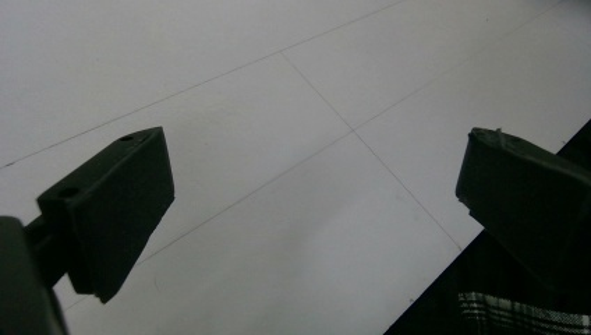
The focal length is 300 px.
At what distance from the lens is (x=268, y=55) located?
9.73 inches

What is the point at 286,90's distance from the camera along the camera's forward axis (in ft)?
0.77

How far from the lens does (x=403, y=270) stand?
182 millimetres

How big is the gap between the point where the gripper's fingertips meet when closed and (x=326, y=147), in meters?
0.11

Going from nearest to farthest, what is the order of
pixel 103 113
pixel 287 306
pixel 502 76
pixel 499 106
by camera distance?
pixel 287 306 → pixel 103 113 → pixel 499 106 → pixel 502 76

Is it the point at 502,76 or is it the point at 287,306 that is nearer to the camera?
the point at 287,306

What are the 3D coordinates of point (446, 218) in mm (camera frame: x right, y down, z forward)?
(102, 34, 203)

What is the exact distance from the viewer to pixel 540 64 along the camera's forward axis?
0.978 feet

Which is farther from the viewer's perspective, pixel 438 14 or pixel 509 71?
pixel 438 14

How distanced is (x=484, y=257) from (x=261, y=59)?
0.21 m

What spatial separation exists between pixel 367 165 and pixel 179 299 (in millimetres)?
143

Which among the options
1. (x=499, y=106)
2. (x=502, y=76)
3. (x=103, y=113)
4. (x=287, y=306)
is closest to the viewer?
(x=287, y=306)

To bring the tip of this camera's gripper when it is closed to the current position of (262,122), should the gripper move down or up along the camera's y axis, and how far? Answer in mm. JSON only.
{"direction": "up", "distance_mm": 28}

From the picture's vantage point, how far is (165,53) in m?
0.23

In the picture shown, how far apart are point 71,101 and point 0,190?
6.7cm

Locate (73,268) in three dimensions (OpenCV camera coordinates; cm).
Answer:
(-4.5, 2.0, 6.1)

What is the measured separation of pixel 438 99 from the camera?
25.4 cm

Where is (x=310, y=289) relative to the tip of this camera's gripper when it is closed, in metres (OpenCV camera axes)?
(0.003, 0.073, 0.061)

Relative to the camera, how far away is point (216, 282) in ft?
0.53

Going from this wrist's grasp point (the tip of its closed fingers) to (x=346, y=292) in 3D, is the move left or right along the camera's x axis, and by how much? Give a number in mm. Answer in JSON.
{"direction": "right", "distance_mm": 24}

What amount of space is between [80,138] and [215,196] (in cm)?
9.3

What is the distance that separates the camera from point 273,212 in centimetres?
18.6

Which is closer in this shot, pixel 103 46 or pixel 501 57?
pixel 103 46

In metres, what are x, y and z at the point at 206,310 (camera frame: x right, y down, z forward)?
(-0.046, 0.074, 0.155)

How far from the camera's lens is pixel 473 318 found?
17.6 centimetres

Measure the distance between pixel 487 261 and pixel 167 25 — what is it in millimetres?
292

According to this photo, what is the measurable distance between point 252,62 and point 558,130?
267mm
